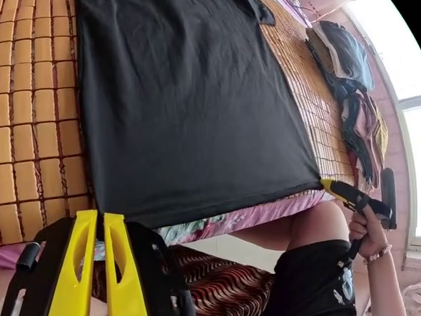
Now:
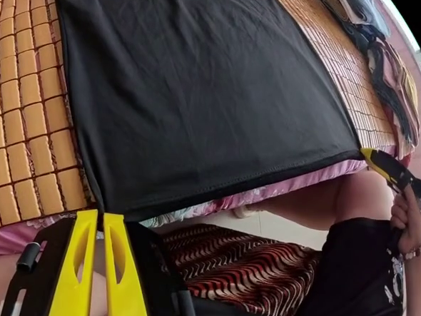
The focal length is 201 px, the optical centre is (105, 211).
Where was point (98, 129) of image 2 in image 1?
[110, 161]
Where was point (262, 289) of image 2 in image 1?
[226, 305]
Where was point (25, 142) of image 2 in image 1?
[35, 161]
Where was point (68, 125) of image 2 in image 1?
[81, 151]
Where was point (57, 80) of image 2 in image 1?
[74, 102]
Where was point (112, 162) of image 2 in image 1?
[119, 195]
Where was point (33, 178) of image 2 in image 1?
[40, 200]
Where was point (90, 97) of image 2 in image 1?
[105, 127]
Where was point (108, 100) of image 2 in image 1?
[122, 134]
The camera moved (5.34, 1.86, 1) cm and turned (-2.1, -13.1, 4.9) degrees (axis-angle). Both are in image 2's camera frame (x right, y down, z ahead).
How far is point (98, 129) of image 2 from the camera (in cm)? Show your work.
In image 1: (110, 161)
Lens distortion: small
Without the rotation = (110, 161) rotated by (2.1, 13.1, -4.9) degrees = (152, 149)
Shift in x = 152 - 98 = 54 px
Pixels from centre = 152 - 105 = 47 px
Depth = (focal length * move right - pixels from centre * move ahead) / shift = (201 * 5.34 - 47 * 1) / 54 = (1073.34 - 47) / 54 = 1026.34 / 54 = 19.0 cm
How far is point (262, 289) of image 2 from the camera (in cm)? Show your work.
In image 1: (226, 305)
Lens distortion: too large to triangulate
Estimated depth ~ 23.8 cm
